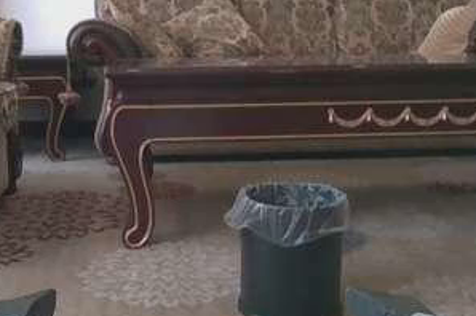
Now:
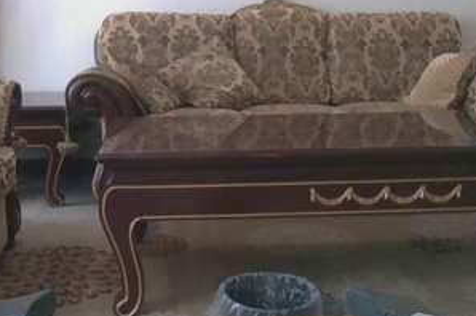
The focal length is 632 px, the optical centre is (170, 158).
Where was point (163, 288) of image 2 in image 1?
[173, 223]
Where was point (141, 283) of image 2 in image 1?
[151, 210]
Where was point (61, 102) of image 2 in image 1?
[62, 52]
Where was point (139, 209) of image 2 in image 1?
[150, 132]
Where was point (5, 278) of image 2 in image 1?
[7, 217]
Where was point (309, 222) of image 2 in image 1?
[318, 171]
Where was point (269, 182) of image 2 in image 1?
[285, 102]
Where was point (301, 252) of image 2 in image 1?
hidden
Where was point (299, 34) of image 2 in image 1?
out of view
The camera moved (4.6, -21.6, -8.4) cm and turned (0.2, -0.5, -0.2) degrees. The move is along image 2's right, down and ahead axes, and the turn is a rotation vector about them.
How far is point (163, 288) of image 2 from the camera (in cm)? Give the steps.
Match in image 1: (173, 223)
Lens distortion: small
Without the rotation = (173, 223) rotated by (-0.2, 0.5, 0.2) degrees = (178, 225)
Shift in y = 225 - 288 = -63 px
Pixels from centre = 225 - 158 = 67 px
Depth = (focal length × move down - pixels from centre × move ahead) / shift = (632 × (-21.6) - 67 × (-8.4)) / (-63) = (-13651.2 - (-562.8)) / (-63) = -13088.4 / (-63) = 207.8 cm
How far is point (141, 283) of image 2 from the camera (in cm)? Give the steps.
Match in image 1: (151, 210)
Lens distortion: small
Without the rotation = (151, 210) rotated by (-0.2, 0.5, 0.2) degrees = (156, 212)
Shift in y = 212 - 283 = -71 px
Pixels from centre = 212 - 158 = 54 px
Depth = (focal length × move down - pixels from centre × move ahead) / shift = (632 × (-21.6) - 54 × (-8.4)) / (-71) = (-13651.2 - (-453.6)) / (-71) = -13197.6 / (-71) = 185.9 cm
